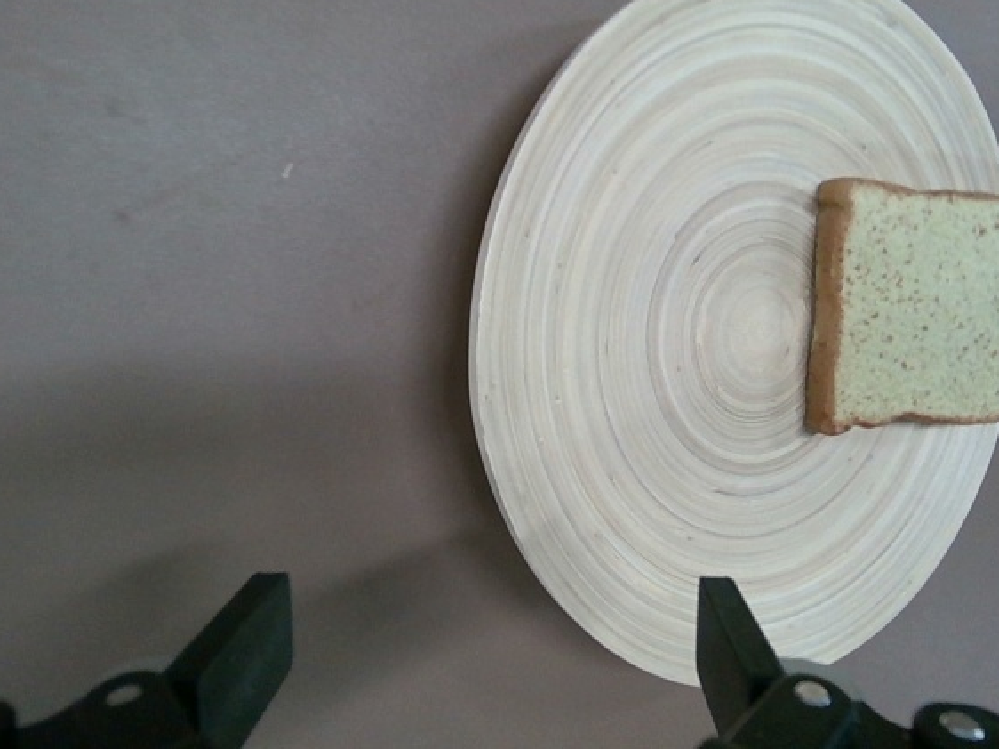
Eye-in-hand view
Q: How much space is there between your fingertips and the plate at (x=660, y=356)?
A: 14.3 cm
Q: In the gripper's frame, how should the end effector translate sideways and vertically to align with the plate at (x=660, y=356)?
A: right by 5.9 cm; up by 4.0 cm
